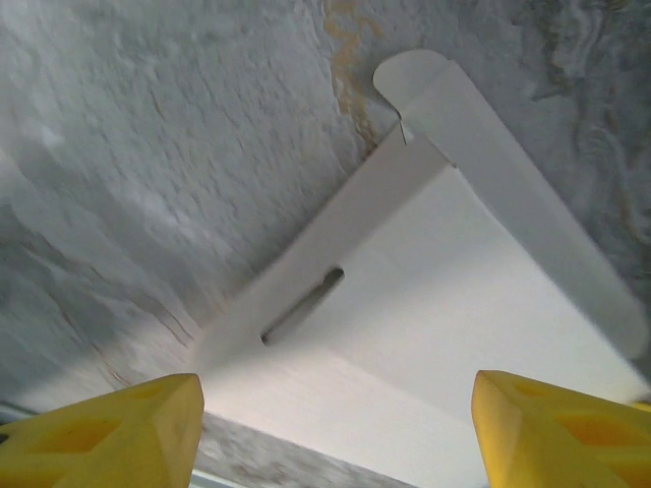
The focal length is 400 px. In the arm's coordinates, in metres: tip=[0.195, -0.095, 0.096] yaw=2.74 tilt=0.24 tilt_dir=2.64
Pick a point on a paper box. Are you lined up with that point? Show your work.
Paper box: at (437, 295)
Going straight down, the gripper lands at: (298, 276)
Offset right in the image ≈ 0.045 m
Offset up in the image ≈ -0.004 m
Image right, in the arm's axes = (cos(yaw), sin(yaw)) = (cos(2.74), sin(2.74)) = (-0.920, 0.391)
Image up, in the arm's axes = (-sin(yaw), cos(yaw)) = (-0.391, -0.920)
Move = offset right * image right + offset up * image up = 0.045 * (-0.920, 0.391) + (-0.004) * (-0.391, -0.920) = (-0.040, 0.021) m
Goal = tip + move = (0.195, -0.095) + (-0.040, 0.021) = (0.155, -0.074) m
Length of the move = sqrt((-0.040)^2 + 0.021^2) = 0.045 m
Lined up (within 0.02 m)? 0.045 >= 0.02, so no
